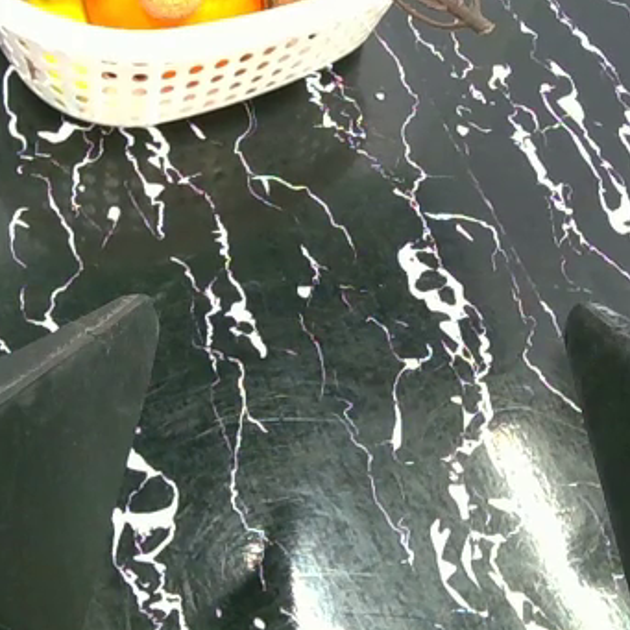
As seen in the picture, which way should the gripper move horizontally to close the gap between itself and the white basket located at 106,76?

left

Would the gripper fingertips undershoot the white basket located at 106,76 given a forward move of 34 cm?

no

